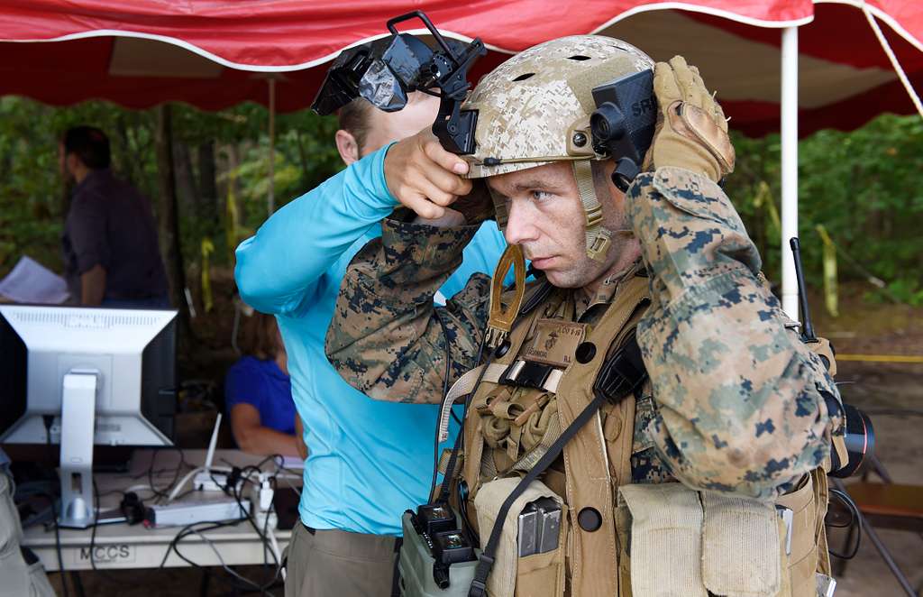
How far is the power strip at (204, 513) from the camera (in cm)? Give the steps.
Edges: (150, 518), (247, 511)
True span ≈ 31.5 cm
Span in the image = √((247 − 150)² + (518 − 511)²) = 97 px
Focal length ≈ 850 px
Distance from the camera = focal length × true span / span in the image = 850 × 31.5 / 97 = 276.0 cm
